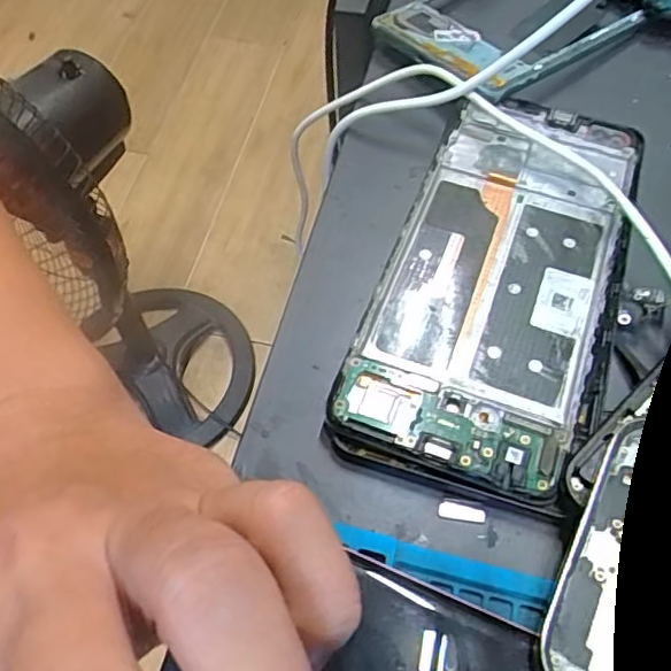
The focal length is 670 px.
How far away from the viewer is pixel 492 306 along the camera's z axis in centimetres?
21.6

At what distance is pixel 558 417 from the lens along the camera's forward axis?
194 mm

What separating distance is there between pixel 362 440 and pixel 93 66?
624 millimetres

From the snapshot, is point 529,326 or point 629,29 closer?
point 529,326

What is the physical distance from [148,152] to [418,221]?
1.247 metres

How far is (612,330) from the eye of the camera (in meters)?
0.213

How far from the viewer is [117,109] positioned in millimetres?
704

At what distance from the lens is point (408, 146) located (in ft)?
0.870

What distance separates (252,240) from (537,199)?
3.344 feet

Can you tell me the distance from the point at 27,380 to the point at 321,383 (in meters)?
0.089

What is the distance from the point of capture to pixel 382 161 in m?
0.261

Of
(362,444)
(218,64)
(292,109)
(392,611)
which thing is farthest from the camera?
(218,64)

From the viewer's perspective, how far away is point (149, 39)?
1534 mm

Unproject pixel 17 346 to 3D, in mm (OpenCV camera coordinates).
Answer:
(-98, 3, 206)

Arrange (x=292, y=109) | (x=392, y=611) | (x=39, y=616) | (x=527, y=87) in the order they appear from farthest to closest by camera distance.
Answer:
1. (x=292, y=109)
2. (x=527, y=87)
3. (x=392, y=611)
4. (x=39, y=616)

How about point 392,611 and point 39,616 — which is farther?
point 392,611

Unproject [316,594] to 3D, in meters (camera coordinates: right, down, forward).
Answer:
(-0.004, 0.049, 0.126)

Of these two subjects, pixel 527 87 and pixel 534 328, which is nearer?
pixel 534 328

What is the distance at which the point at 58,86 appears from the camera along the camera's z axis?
64.5 cm

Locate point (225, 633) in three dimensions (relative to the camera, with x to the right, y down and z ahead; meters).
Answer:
(-0.017, 0.046, 0.102)

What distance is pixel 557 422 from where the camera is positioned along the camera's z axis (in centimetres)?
19.3

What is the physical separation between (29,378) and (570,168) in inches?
7.80
